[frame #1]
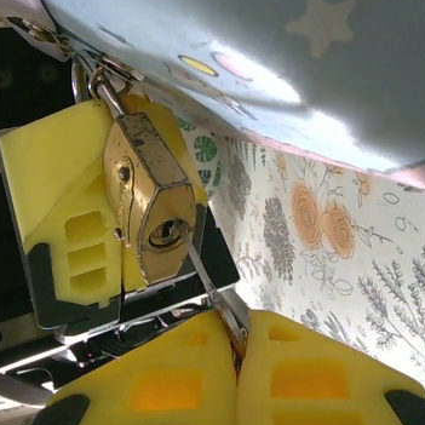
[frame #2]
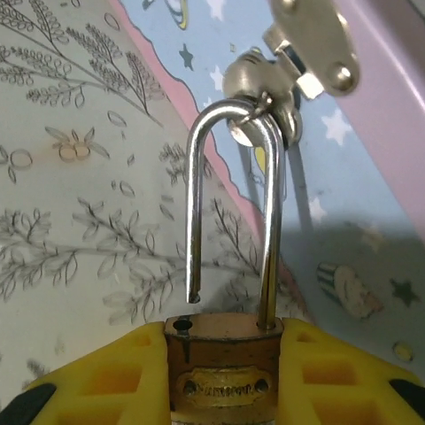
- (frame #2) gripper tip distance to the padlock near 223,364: 0.015 m.
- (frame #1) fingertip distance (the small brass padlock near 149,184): 0.035 m.
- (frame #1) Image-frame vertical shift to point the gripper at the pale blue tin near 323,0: Up.
